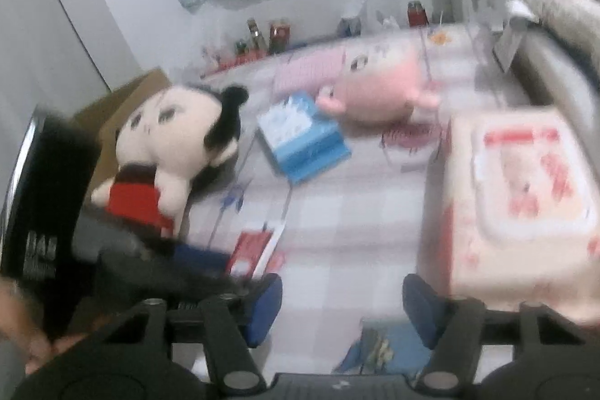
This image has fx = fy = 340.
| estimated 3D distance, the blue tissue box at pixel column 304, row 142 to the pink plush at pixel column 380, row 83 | 9.5 cm |
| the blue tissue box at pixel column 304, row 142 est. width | 7.3 cm |
